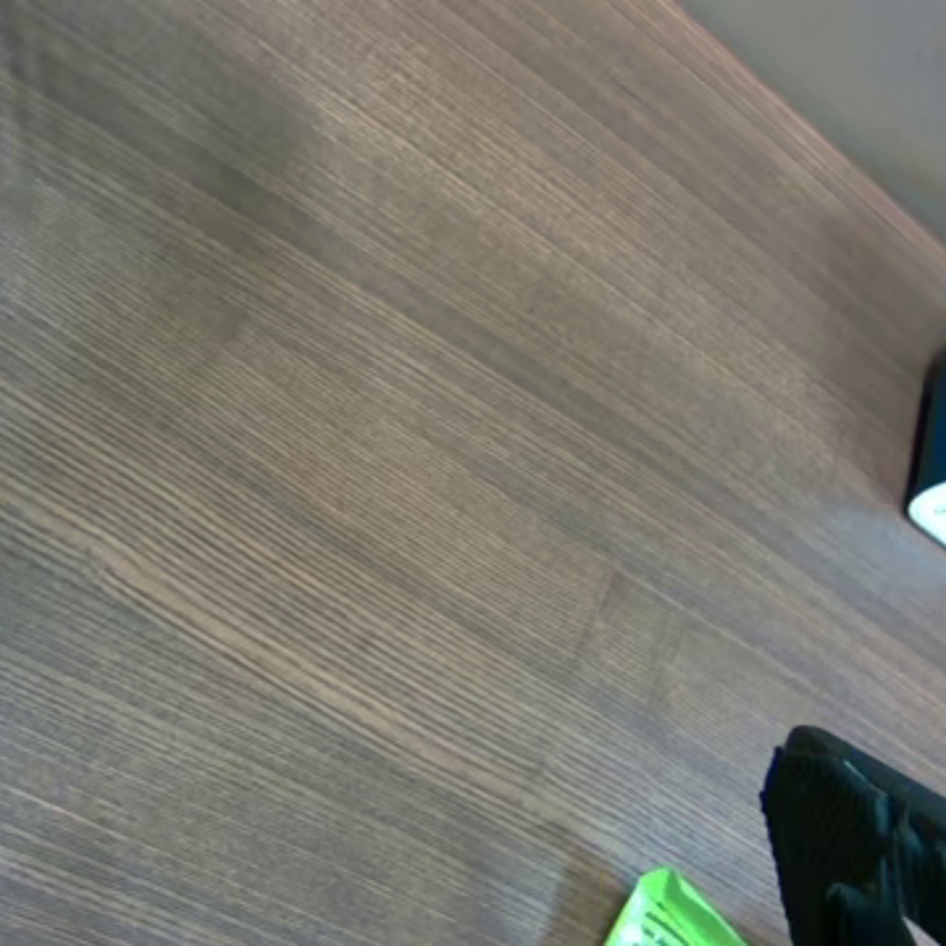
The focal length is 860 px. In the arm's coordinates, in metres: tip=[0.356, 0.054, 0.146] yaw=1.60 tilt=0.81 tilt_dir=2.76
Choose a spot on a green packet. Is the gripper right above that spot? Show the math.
Green packet: pixel (658, 902)
Going straight down, the gripper lands at: (122, 737)
Error right in the picture ≈ 0.170 m
Error up in the picture ≈ -0.051 m
Picture right, in the arm's axes = (cos(yaw), sin(yaw)) = (cos(1.60), sin(1.60)) = (-0.029, 1.000)
Picture up, in the arm's axes = (-sin(yaw), cos(yaw)) = (-1.000, -0.029)
Move = error right * picture right + error up * picture up = 0.170 * (-0.029, 1.000) + (-0.051) * (-1.000, -0.029) = (0.046, 0.171) m
Target = tip + move = (0.356, 0.054) + (0.046, 0.171) = (0.402, 0.225) m
Length of the move = sqrt(0.046^2 + 0.171^2) = 0.177 m
Lined up (within 0.02 m)? 0.177 >= 0.02, so no
